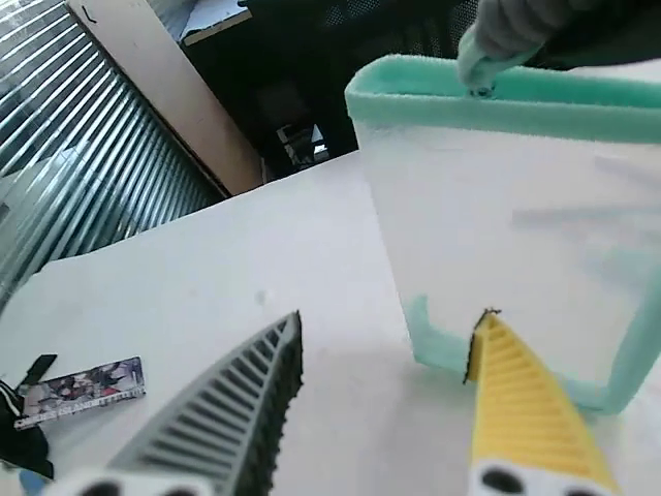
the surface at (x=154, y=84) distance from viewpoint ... 42.0 in
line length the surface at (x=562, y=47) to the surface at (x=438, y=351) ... 8.5 in
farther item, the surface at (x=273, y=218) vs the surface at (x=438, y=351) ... the surface at (x=273, y=218)
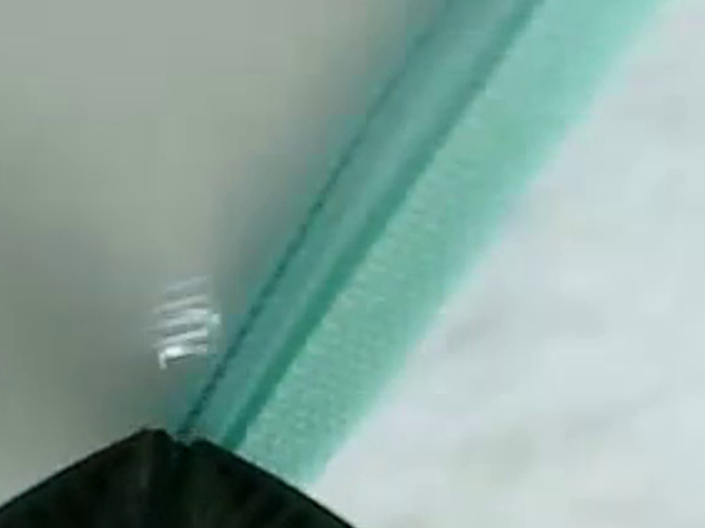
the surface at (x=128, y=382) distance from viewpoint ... 5.3 in
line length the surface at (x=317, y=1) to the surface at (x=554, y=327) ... 2.0 in
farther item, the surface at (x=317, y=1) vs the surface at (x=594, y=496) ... the surface at (x=594, y=496)
